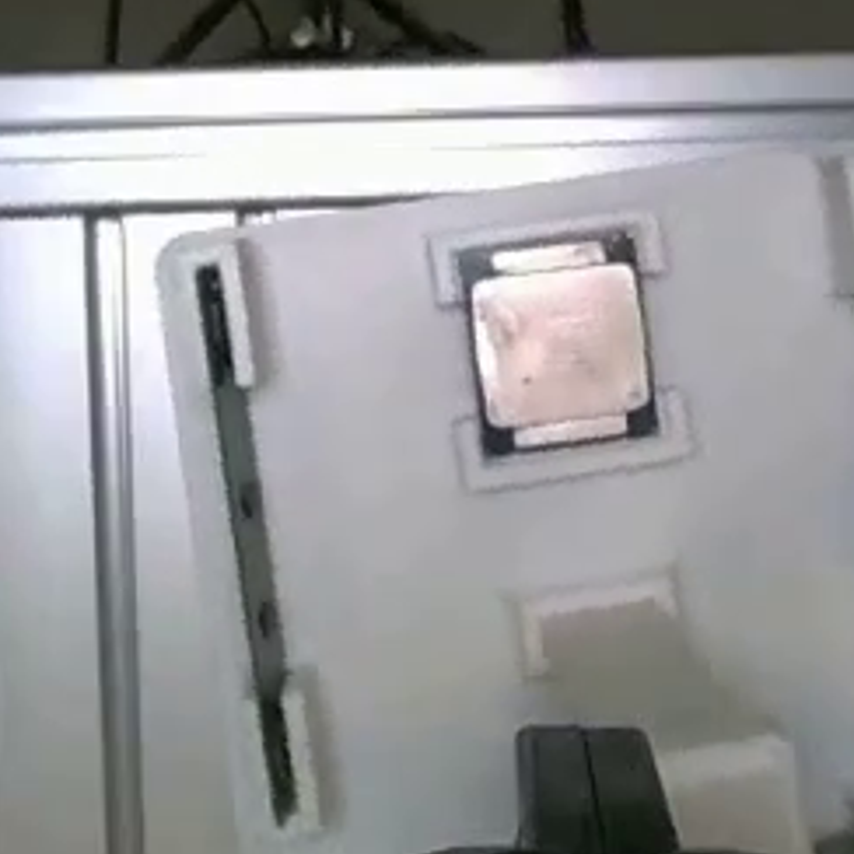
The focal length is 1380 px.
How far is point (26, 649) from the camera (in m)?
0.353
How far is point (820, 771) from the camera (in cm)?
35.9
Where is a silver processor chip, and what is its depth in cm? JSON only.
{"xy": [561, 344], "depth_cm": 34.5}
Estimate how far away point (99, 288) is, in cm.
35.8
